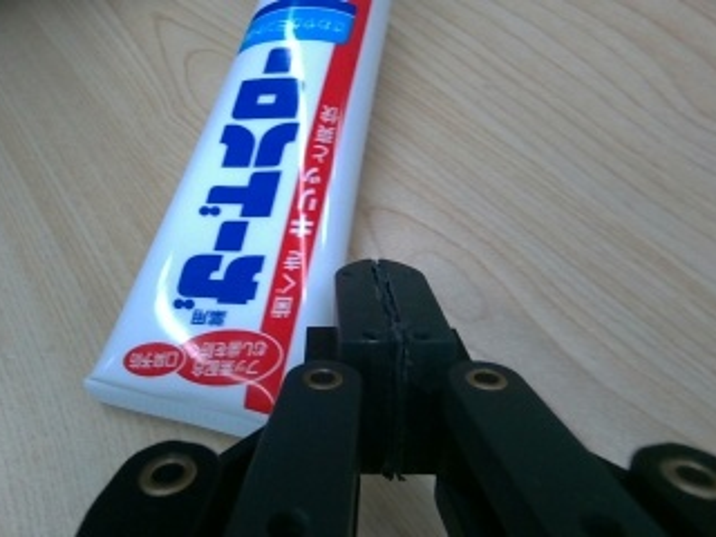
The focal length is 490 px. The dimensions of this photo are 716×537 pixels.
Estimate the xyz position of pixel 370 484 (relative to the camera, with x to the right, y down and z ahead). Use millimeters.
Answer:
(3, 47, 106)

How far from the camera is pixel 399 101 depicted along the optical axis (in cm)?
16.0

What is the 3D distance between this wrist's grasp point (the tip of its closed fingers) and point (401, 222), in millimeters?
35

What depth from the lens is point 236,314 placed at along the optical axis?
0.359 feet

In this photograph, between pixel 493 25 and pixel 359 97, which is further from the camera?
pixel 493 25

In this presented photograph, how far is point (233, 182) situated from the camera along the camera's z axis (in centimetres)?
11.9

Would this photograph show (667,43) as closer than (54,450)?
No

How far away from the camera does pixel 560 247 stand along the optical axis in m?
0.13

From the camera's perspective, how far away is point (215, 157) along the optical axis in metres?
0.12

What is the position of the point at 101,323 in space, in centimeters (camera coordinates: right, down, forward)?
(-7.2, 1.5, 13.3)

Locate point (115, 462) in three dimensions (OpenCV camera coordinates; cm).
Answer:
(-6.0, 4.8, 11.7)

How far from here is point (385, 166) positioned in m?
0.15

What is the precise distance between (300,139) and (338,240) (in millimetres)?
27

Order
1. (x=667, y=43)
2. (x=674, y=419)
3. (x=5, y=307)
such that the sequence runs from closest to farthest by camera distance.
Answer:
(x=674, y=419) → (x=5, y=307) → (x=667, y=43)

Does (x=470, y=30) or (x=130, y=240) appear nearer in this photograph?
(x=130, y=240)

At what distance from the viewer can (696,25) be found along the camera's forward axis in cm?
16.3

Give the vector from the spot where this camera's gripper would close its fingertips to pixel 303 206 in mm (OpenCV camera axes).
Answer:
(-17, -21, 3)

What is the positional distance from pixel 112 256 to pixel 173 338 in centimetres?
4.9

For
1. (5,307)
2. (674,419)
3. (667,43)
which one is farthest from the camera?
(667,43)

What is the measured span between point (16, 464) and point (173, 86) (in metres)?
0.13

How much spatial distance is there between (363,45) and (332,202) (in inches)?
1.87

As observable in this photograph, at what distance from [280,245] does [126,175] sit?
0.251 feet

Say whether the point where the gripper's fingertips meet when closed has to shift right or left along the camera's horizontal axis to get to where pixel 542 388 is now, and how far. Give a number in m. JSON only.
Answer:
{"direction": "right", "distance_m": 0.040}

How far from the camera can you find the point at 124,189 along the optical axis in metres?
0.15

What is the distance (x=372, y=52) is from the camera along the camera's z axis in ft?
0.45

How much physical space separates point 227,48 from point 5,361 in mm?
129

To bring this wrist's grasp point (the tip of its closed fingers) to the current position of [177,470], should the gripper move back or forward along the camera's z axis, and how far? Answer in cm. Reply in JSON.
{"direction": "back", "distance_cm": 5.6}
